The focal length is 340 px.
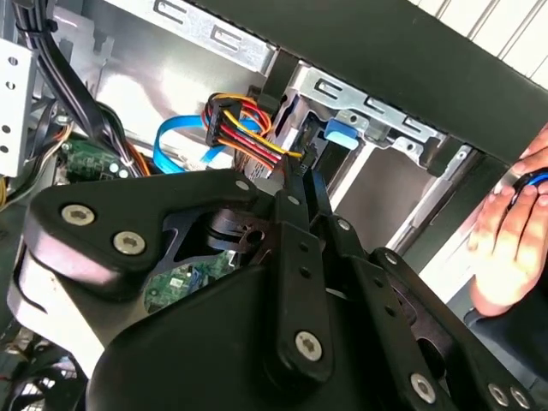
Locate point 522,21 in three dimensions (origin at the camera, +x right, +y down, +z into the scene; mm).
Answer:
(219, -159, 295)

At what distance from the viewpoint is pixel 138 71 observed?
289 millimetres

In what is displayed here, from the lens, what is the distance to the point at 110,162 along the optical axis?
31.0 cm

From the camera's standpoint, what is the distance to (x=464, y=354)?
0.090 m

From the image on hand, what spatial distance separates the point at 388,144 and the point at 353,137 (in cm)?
2.3

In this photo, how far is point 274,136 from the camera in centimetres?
21.1

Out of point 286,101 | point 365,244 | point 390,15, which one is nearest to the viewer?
point 390,15

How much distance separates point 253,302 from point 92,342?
3.4 centimetres

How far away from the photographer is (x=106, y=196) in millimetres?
81

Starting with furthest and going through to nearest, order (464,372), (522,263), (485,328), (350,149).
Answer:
(485,328) > (522,263) > (350,149) > (464,372)

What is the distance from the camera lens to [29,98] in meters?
0.143

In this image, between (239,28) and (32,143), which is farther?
(32,143)

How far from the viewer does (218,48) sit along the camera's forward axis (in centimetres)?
13.2

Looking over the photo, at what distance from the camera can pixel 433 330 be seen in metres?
0.100

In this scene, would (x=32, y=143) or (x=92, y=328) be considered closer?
(x=92, y=328)

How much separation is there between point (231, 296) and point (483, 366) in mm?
68

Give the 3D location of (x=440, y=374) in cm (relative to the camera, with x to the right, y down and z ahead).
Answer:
(4.8, 4.9, 9.5)

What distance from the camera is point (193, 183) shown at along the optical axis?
0.338 ft

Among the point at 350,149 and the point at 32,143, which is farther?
the point at 32,143

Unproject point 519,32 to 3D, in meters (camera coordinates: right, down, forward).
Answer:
(0.221, -0.152, 0.301)

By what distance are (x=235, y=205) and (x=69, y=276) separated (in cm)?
5.2

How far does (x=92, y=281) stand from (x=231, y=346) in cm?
3.1

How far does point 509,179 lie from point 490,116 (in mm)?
278
